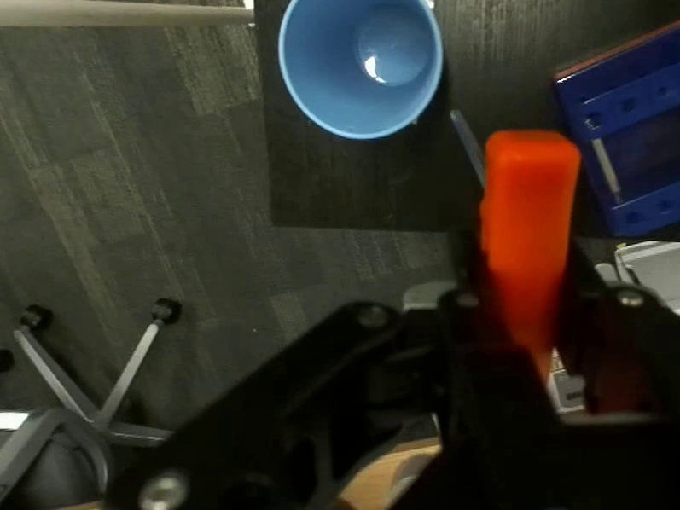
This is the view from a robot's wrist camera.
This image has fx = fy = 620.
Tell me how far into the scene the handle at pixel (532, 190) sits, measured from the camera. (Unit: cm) about 13.7 cm
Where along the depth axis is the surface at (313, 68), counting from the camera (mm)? about 416 mm
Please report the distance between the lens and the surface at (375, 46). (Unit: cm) about 46.3 cm
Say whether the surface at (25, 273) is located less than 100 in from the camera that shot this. yes
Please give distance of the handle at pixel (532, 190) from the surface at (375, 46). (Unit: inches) about 14.0 in
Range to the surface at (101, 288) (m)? about 1.651 m
